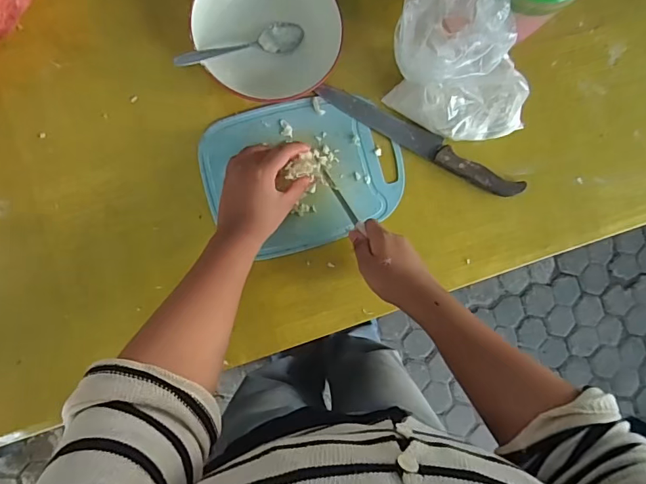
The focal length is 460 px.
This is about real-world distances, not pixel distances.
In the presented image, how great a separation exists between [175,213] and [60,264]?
147mm

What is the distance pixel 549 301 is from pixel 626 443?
1176 mm

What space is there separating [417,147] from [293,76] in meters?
0.18

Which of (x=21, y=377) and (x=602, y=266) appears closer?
(x=21, y=377)

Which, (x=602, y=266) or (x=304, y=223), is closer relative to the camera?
(x=304, y=223)

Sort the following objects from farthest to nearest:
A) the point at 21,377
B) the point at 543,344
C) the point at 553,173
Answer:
the point at 543,344, the point at 553,173, the point at 21,377

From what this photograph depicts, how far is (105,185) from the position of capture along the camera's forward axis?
0.56 metres

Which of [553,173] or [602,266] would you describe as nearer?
[553,173]

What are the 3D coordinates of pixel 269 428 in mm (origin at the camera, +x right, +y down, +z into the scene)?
(-63, 221, 542)

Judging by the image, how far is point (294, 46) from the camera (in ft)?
1.88

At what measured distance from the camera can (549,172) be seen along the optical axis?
2.000 ft

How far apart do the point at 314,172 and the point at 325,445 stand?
0.34 meters

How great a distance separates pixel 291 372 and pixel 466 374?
0.59 m

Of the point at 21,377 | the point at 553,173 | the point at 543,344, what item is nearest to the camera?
the point at 21,377

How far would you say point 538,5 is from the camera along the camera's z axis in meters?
0.51

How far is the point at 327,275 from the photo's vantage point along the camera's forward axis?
0.58 meters

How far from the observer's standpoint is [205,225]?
566mm

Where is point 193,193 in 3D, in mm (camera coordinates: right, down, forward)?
(-161, -60, 568)

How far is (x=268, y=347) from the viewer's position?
0.57m

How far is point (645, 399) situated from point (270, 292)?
4.810 ft

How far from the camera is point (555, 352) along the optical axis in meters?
1.41

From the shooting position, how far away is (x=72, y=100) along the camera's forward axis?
0.56 metres

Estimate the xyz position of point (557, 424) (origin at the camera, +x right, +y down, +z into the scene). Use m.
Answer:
(0.183, 0.143, 0.358)
